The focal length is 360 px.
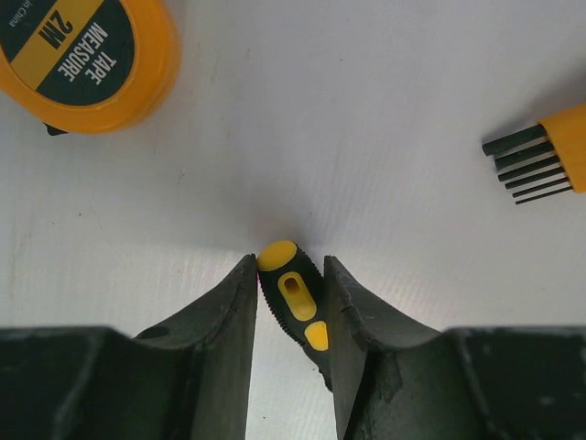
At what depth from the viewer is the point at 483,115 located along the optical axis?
14.7cm

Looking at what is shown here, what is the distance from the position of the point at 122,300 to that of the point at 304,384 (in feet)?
0.330

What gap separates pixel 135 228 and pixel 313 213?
77mm

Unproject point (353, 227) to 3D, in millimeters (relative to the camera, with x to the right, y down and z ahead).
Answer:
(26, 3, 159)

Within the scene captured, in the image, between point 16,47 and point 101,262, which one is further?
point 101,262

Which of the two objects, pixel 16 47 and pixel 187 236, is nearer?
pixel 16 47

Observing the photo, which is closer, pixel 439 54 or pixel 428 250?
pixel 439 54

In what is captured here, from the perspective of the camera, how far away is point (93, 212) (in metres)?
0.149

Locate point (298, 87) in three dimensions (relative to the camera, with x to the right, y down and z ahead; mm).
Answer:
(1, -52, 139)

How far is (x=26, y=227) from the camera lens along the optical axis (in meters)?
0.149

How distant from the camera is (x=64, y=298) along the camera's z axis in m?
0.161

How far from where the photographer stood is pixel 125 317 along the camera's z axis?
16.6 cm

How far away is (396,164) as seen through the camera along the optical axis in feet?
0.496

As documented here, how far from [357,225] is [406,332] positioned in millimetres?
89

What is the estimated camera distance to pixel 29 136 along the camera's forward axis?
13.7cm

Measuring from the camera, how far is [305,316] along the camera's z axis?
144 mm

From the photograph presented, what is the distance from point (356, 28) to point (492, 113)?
0.066 metres
